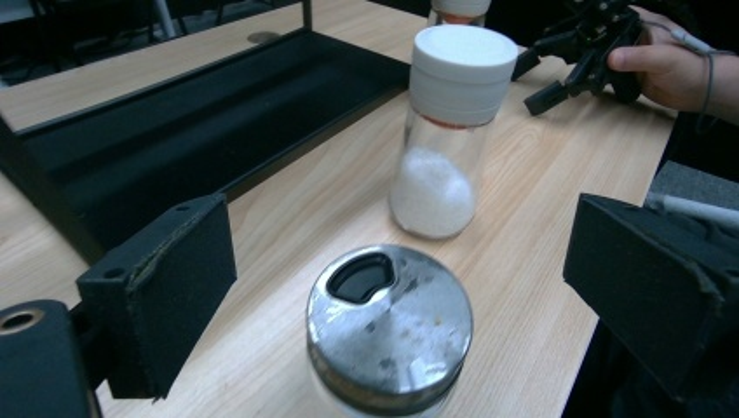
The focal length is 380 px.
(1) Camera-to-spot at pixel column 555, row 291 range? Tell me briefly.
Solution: Looks like 24.8cm.
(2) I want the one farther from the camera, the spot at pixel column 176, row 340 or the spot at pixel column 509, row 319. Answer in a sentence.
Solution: The spot at pixel column 509, row 319, it's more distant.
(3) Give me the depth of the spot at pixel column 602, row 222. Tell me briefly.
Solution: About 8.4cm from the camera.
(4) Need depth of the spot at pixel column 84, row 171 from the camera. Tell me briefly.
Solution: Approximately 29.7cm.
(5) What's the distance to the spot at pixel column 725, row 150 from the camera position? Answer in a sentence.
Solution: I'd estimate 138.4cm.
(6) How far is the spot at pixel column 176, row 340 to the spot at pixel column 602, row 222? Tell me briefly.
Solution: Straight line: 9.4cm.
